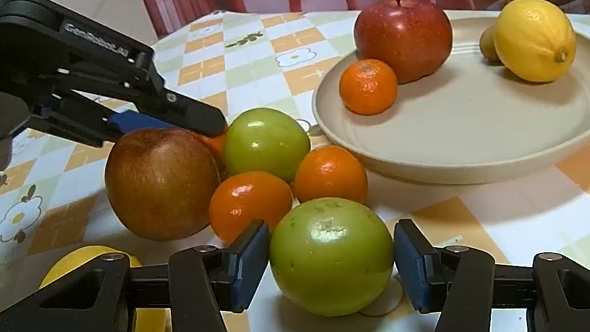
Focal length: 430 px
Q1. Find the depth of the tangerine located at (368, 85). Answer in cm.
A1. 26.9

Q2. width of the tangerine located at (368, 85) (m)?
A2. 0.038

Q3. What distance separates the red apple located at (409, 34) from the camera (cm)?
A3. 27.4

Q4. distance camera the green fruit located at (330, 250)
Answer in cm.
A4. 12.5

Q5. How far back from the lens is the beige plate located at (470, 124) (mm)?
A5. 249

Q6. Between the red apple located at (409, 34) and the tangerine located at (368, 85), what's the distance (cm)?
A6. 4.5

